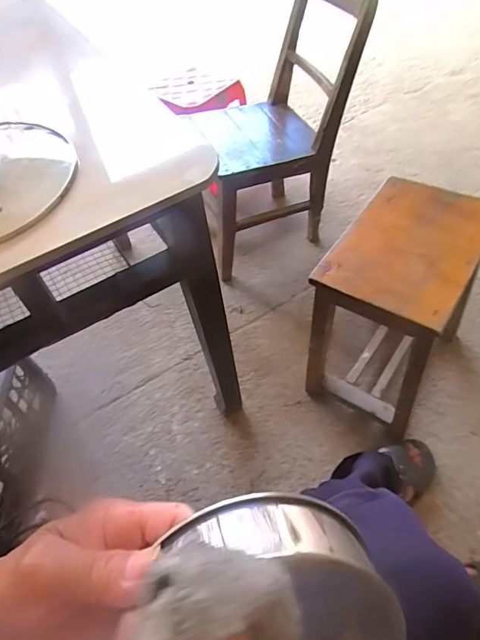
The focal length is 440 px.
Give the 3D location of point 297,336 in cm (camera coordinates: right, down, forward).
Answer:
(14.8, 4.3, 112.4)

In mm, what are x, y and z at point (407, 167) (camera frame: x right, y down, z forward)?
(579, -526, 1504)

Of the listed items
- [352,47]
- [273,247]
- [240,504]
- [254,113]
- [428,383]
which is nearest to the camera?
[240,504]

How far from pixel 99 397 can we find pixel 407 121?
4.773 feet

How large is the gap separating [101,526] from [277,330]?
0.939 m

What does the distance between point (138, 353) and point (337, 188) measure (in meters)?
0.854

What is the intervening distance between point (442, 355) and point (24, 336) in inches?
36.76

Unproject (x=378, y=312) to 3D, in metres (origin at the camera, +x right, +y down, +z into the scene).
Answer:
(0.224, -0.013, 0.705)

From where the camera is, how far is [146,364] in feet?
3.665

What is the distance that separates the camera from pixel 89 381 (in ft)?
3.619

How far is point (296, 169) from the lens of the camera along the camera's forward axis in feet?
3.556

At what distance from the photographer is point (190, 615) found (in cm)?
13.8

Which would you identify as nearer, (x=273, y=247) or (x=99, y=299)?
(x=99, y=299)

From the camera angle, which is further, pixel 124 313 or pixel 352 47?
pixel 124 313

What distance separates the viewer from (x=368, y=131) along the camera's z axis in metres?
1.631

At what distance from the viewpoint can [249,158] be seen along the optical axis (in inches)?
40.88

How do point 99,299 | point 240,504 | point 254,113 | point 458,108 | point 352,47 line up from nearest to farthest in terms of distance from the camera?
point 240,504
point 99,299
point 352,47
point 254,113
point 458,108

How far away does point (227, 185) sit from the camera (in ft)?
3.424

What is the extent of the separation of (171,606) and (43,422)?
40.13 inches

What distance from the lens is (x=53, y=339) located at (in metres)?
0.563

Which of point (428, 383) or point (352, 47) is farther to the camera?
point (428, 383)

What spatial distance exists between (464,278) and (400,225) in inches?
6.10

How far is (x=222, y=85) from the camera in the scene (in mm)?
1347
